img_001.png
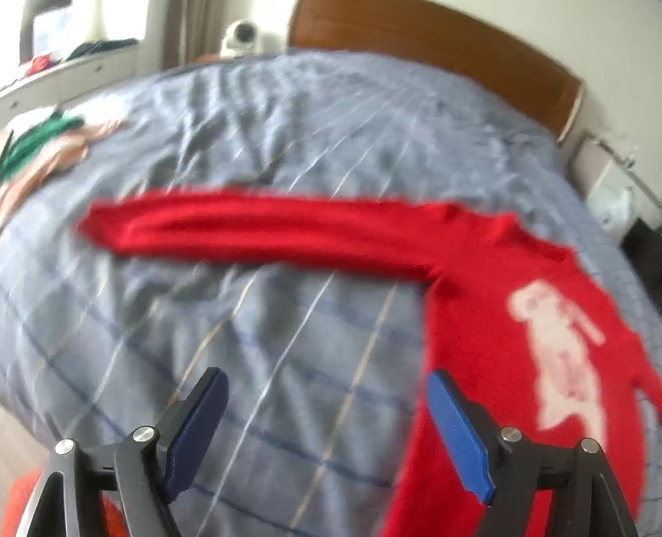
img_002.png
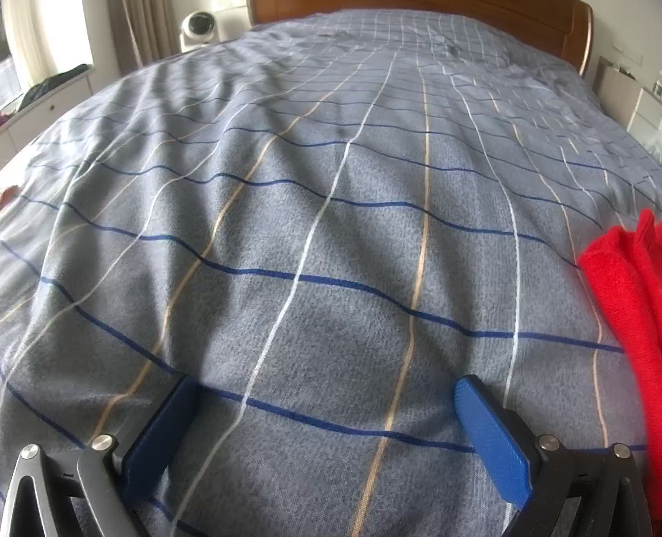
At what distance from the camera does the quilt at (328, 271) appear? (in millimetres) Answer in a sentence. Seen from the camera, the quilt at (328, 271) lies at a depth of 117 mm.
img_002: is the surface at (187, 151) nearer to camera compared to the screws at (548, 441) no
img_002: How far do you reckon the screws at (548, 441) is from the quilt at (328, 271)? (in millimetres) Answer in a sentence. The distance of the screws at (548, 441) from the quilt at (328, 271) is about 96 mm.
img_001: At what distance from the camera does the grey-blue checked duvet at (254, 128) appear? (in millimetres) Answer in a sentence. The grey-blue checked duvet at (254, 128) appears at a camera distance of 446 mm.
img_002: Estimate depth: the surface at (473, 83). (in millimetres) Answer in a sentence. The distance from the camera to the surface at (473, 83) is 383 mm.
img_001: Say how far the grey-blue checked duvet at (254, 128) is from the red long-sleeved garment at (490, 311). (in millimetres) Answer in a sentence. The 3D distance between the grey-blue checked duvet at (254, 128) and the red long-sleeved garment at (490, 311) comes to 430 mm.
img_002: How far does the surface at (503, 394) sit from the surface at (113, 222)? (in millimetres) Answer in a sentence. The estimated distance from the surface at (503, 394) to the surface at (113, 222) is 205 mm.
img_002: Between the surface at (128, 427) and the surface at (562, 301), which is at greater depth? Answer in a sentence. When the surface at (128, 427) and the surface at (562, 301) are compared by camera distance, the farther is the surface at (562, 301).
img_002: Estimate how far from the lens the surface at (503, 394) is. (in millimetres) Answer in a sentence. The surface at (503, 394) has a depth from the camera of 83 mm.
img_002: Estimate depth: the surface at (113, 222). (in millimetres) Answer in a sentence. The distance between the lens and the surface at (113, 222) is 140 mm.
